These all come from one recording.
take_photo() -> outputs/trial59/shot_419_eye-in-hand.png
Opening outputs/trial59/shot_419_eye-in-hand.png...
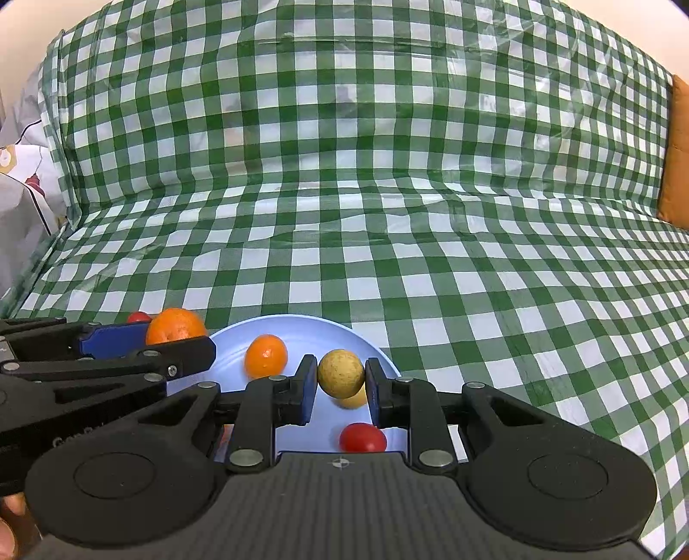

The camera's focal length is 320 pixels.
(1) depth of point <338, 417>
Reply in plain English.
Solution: Approximately 24.5 cm.
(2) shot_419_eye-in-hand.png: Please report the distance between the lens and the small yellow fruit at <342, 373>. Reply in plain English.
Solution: The depth is 13.5 cm.
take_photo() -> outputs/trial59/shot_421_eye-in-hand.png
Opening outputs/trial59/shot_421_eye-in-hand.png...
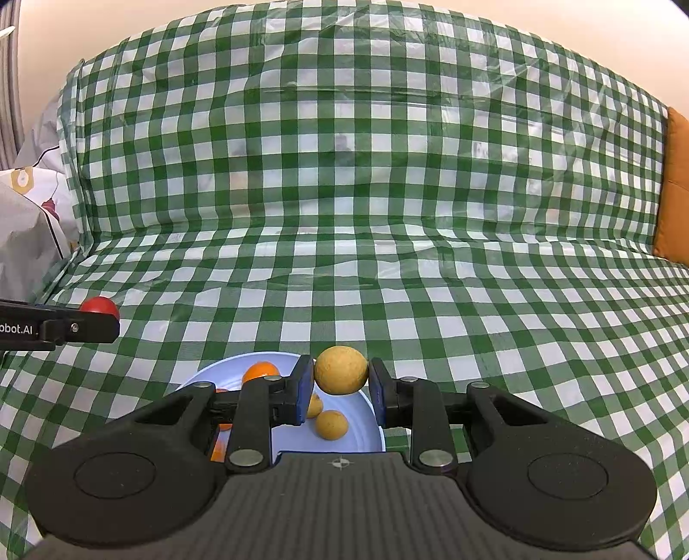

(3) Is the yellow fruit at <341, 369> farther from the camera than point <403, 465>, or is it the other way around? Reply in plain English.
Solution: My answer is the yellow fruit at <341, 369>.
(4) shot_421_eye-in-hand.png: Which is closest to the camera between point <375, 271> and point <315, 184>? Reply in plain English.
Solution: Point <375, 271> is closer to the camera.
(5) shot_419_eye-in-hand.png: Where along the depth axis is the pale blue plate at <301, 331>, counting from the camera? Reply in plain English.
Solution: The pale blue plate at <301, 331> sits about 29.0 cm away.
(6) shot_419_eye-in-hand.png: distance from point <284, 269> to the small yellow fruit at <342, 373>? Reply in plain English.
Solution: 25.3 cm or so.
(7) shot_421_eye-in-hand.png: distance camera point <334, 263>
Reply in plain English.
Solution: Close to 47.6 cm.
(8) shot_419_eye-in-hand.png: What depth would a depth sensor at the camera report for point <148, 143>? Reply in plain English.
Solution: 45.1 cm, roughly.
